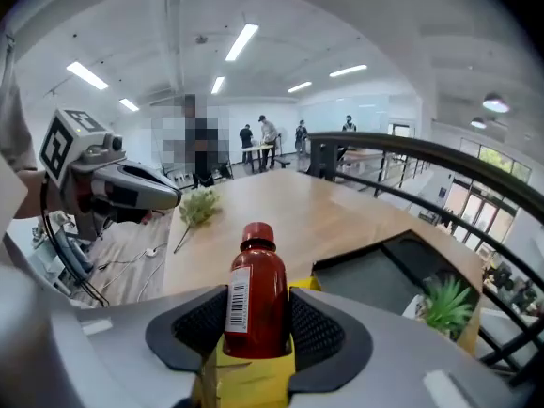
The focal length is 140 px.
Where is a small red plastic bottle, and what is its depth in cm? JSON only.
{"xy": [257, 290], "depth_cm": 8.8}
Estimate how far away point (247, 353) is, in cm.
6.9
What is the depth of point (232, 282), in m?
0.096
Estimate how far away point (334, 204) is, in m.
0.520
